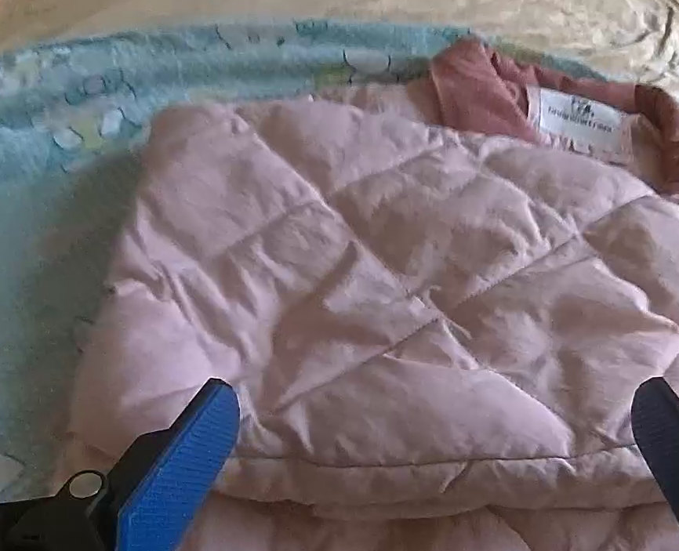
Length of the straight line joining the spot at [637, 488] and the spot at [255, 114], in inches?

Close to 9.2 inches.

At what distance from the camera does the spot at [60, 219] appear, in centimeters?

25.9 centimeters.

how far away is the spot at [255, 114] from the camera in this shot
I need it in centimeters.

22.7 centimeters, roughly.

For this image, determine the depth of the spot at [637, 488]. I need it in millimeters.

The camera is 140 millimeters from the spot at [637, 488].

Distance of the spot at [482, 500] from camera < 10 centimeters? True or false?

false

